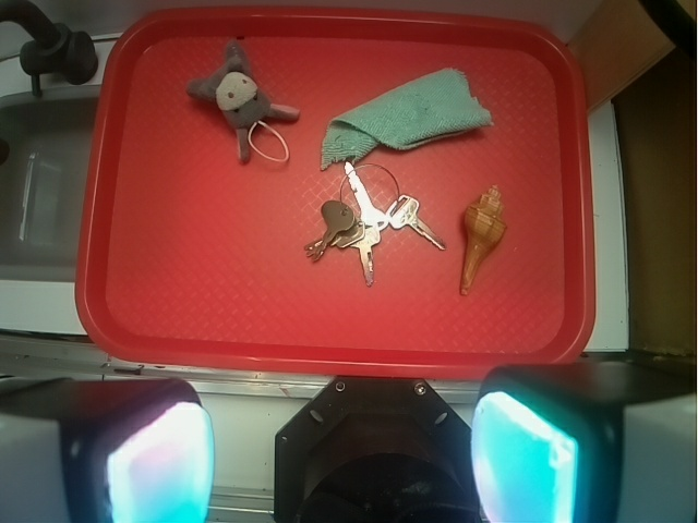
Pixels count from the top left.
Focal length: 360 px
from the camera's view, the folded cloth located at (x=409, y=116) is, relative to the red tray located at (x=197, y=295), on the right.
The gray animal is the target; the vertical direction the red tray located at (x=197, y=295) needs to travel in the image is up.
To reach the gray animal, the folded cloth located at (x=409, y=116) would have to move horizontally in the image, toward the left.
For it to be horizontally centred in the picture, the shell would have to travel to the left.
